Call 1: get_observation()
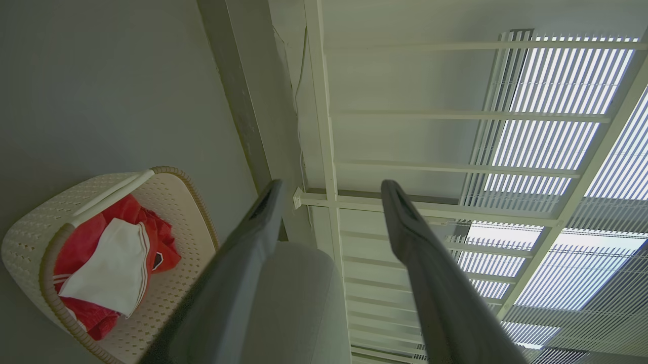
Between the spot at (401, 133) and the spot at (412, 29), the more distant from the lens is the spot at (401, 133).
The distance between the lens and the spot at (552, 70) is 69.0 centimeters.
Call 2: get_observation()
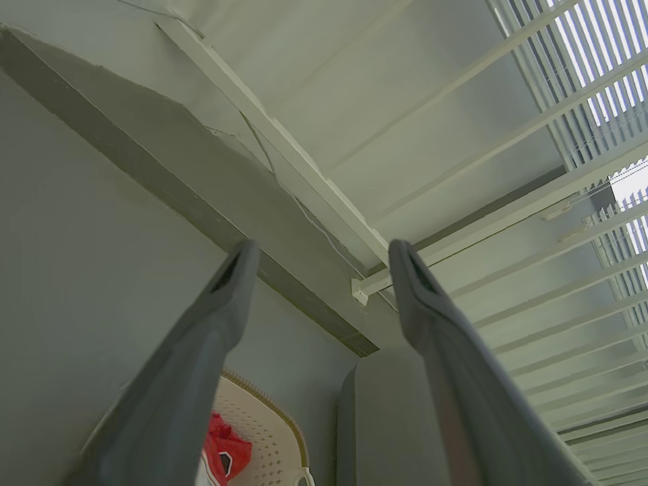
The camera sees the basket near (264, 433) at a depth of 50.8 centimeters.
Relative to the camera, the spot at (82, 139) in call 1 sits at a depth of 36.1 centimeters.
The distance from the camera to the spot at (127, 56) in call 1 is 41.9 centimeters.
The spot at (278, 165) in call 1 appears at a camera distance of 87.7 centimeters.
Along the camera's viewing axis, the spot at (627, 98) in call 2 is 75.1 centimeters out.
